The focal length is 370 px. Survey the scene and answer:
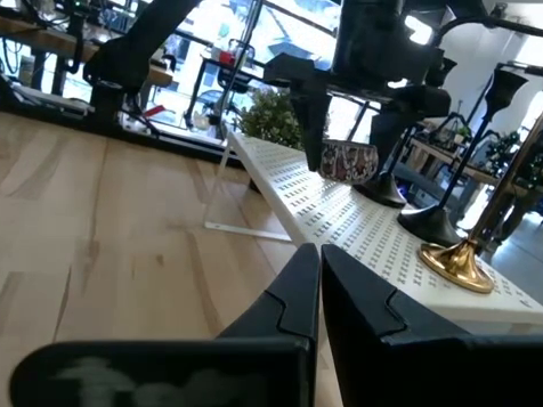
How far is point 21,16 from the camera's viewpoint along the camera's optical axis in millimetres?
1368

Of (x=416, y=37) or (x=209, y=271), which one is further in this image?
(x=209, y=271)

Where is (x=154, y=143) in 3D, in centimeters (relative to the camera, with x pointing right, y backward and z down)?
(-21.6, -70.4, -11.2)

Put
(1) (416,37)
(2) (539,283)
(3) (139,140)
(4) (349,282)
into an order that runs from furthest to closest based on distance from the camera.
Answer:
(2) (539,283) → (3) (139,140) → (1) (416,37) → (4) (349,282)

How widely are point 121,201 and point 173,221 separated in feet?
0.237

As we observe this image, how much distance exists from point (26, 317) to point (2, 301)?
0.024 meters

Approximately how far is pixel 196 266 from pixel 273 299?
364 mm

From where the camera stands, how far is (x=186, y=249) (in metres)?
0.444

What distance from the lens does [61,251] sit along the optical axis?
36.3cm

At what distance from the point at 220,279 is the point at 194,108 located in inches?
123.93

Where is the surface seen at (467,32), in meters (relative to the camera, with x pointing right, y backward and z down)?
(1.887, -3.478, -1.651)

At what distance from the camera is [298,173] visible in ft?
1.330

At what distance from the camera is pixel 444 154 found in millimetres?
2402

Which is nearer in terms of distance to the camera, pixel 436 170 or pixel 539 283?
pixel 436 170

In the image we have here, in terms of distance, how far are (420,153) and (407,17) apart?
2.632 m

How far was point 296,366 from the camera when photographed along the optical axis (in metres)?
0.034

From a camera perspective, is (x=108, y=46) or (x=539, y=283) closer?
(x=108, y=46)

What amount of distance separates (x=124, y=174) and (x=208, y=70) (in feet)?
9.468

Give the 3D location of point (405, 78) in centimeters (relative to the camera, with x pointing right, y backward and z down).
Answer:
(12.5, -34.1, -11.7)

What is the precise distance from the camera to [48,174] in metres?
0.482

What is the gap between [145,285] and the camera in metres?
0.364

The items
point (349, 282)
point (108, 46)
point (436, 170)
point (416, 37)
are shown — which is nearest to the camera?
point (349, 282)

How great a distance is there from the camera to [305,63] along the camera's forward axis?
1.062 ft
